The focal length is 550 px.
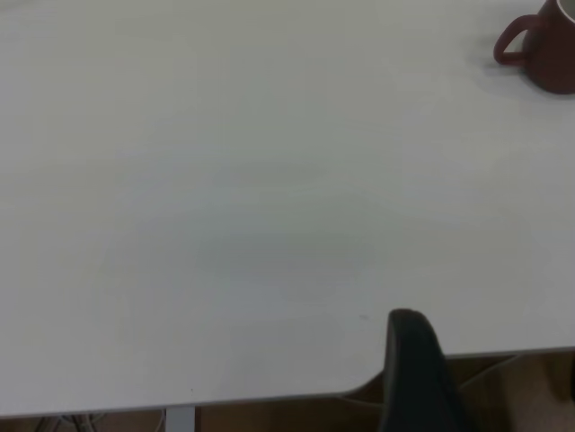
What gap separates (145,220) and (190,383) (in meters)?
0.15

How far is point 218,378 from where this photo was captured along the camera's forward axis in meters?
0.42

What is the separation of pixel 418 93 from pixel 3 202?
395 mm

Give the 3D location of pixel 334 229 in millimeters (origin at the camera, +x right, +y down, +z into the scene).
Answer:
(36, 6, 476)

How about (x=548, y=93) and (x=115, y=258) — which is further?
(x=548, y=93)

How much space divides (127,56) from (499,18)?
38.7cm

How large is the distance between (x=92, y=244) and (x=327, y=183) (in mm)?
211

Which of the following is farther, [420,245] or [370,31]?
[370,31]

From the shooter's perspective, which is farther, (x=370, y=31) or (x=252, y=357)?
(x=370, y=31)

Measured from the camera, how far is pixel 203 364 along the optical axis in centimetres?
42.8

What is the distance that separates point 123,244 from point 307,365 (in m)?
0.19

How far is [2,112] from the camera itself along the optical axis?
0.53 metres

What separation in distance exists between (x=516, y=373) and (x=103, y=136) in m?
0.92

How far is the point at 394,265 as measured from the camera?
0.46 metres

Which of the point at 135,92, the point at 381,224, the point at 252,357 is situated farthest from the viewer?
the point at 135,92

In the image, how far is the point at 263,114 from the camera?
20.82 inches

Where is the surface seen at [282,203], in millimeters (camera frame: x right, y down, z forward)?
(-10, -17, 488)

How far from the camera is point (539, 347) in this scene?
0.43m

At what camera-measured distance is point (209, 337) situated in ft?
1.43

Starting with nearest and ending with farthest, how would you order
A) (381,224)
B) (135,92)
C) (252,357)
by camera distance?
1. (252,357)
2. (381,224)
3. (135,92)

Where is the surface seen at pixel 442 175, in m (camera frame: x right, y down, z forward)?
(0.135, -0.042, 0.499)

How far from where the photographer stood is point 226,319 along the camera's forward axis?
443 millimetres

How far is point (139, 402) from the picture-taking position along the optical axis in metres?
0.42
